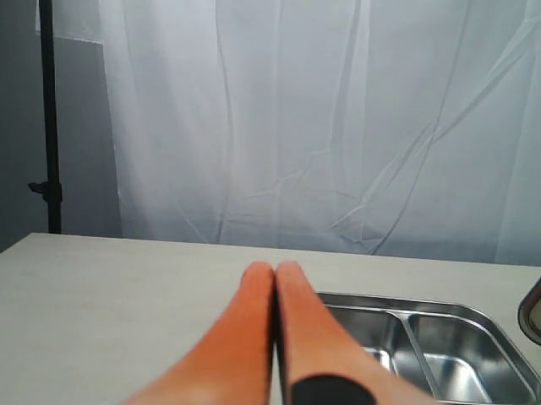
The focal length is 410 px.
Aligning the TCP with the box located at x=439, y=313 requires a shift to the right.
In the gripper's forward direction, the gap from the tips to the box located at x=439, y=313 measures 0.27m.
